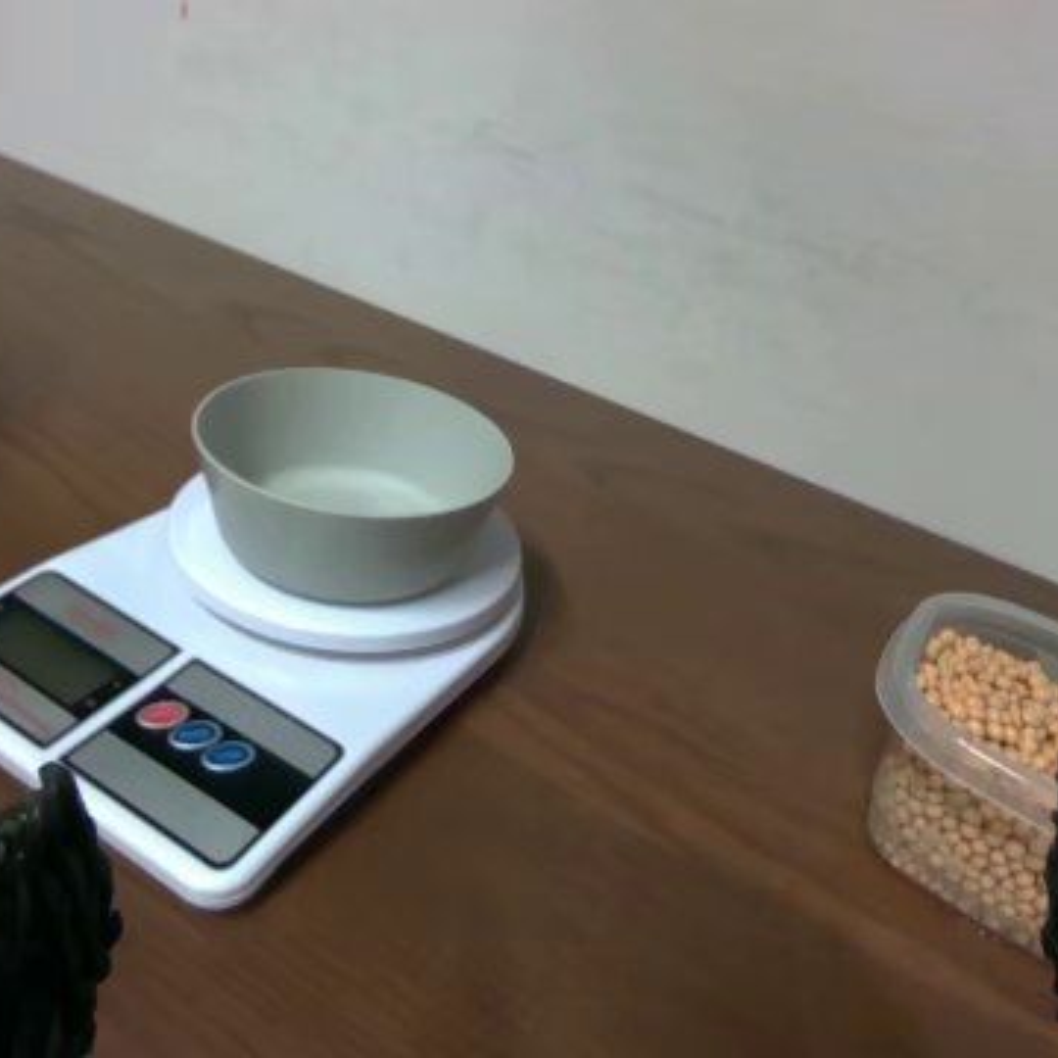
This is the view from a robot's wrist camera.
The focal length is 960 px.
[request] is the bowl at column 354, row 465 more than 0.2 metres across
[reply] nope
[request] Tell me whether the scale at column 224, row 695 needs to go down or up in the image to reach the bowl at column 354, row 465.
[reply] up
[request] To sit in the horizontal centre of the image, should the bowl at column 354, row 465 move right or left?
[reply] right
